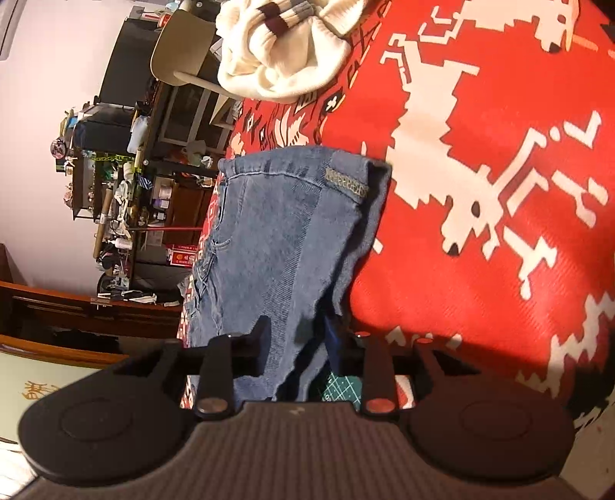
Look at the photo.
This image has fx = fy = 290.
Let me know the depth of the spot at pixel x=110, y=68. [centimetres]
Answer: 128.3
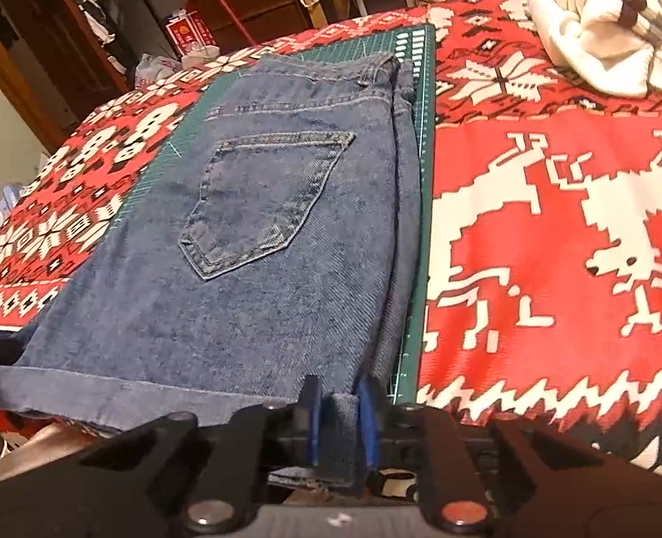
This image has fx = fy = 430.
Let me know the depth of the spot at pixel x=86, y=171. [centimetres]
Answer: 51.6
